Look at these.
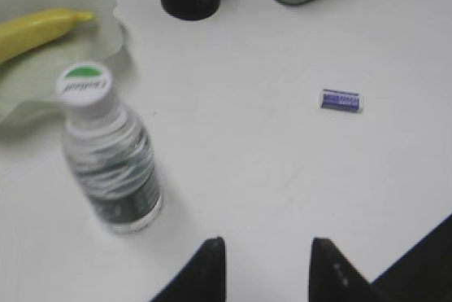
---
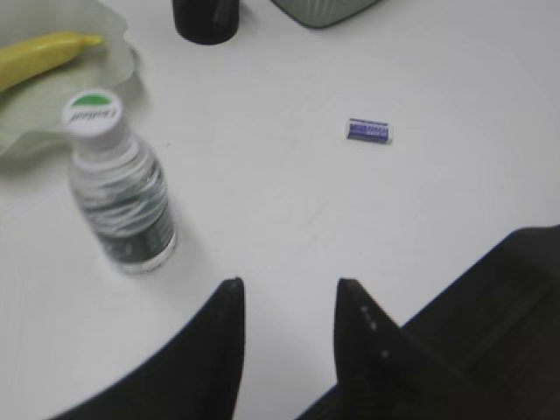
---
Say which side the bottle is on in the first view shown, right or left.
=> Left.
